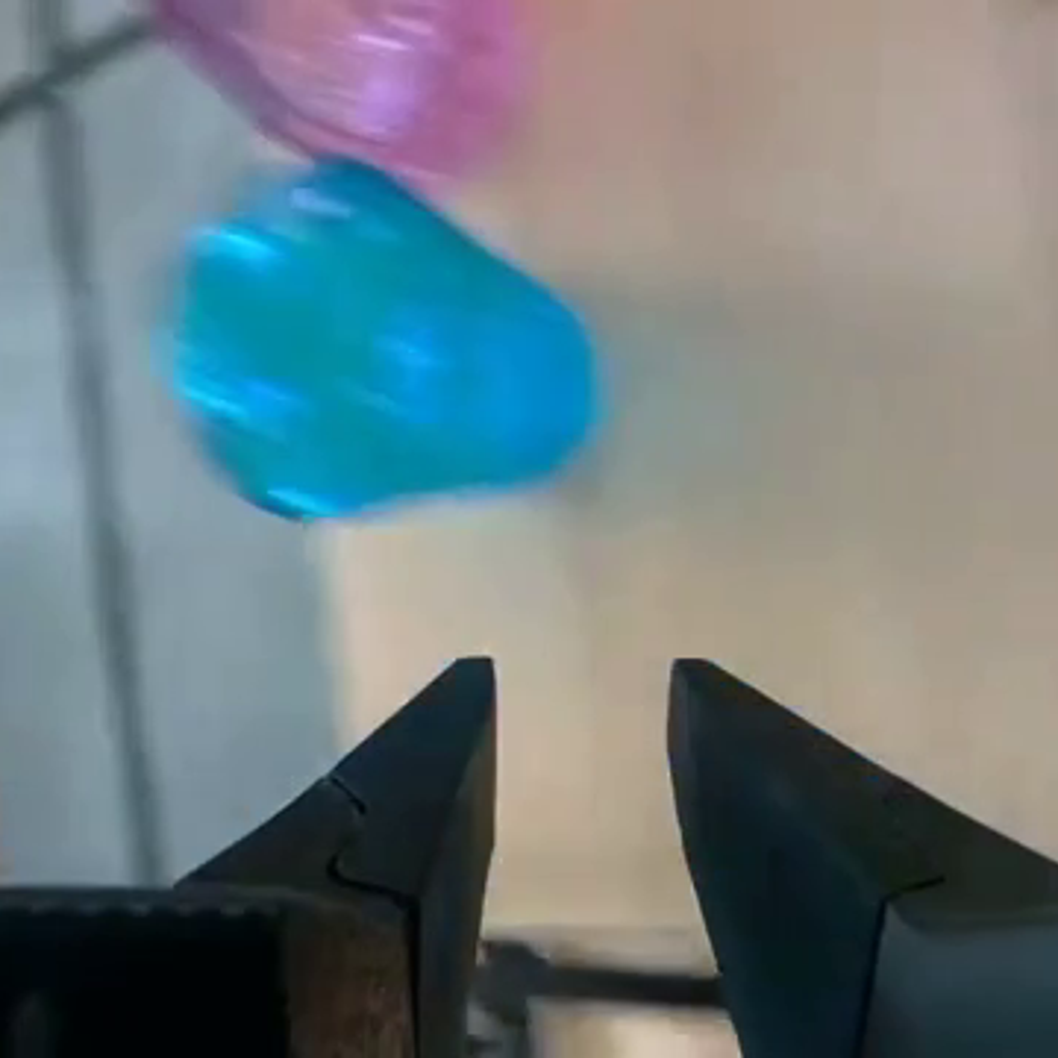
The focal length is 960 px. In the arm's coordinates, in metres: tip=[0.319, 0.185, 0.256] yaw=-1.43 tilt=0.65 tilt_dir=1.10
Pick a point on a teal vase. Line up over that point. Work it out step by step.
Teal vase: pixel (380, 339)
Going straight down, the gripper lands at: (839, 625)
Gap right in the picture ≈ -0.062 m
Gap up in the picture ≈ 0.056 m
Picture right, in the arm's axes = (cos(yaw), sin(yaw)) = (cos(-1.43), sin(-1.43)) = (0.140, -0.990)
Picture up, in the arm's axes = (-sin(yaw), cos(yaw)) = (0.990, 0.140)
Move = gap right × picture right + gap up × picture up = -0.062 × (0.140, -0.990) + 0.056 × (0.990, 0.140) = (0.047, 0.069) m
New position = tip + move = (0.319, 0.185) + (0.047, 0.069) = (0.366, 0.254) m
Length of the move = √(0.047² + 0.069²) = 0.083 m
Lined up already (within 0.02 m)? 0.083 ≥ 0.02, so no
